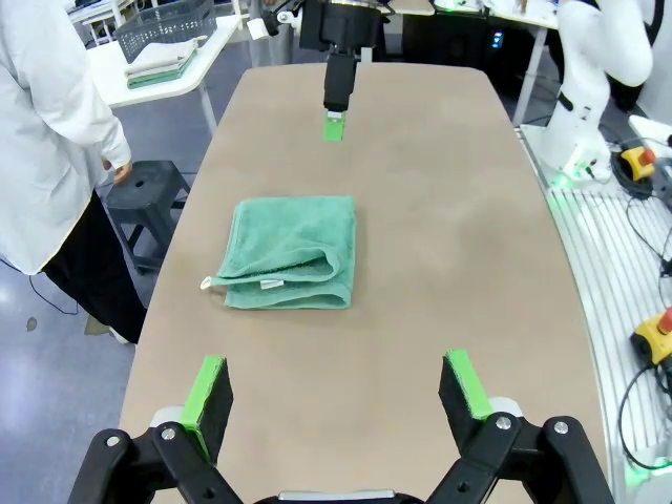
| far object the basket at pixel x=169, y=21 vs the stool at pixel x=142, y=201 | the stool |
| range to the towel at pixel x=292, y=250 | 0.500 metres |
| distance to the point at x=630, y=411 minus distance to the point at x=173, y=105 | -1.986 metres |
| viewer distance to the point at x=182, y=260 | 0.530 metres |
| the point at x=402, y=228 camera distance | 0.543 metres |
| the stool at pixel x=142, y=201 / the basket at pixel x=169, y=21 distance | 0.663 metres |
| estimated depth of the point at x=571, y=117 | 0.679 metres |
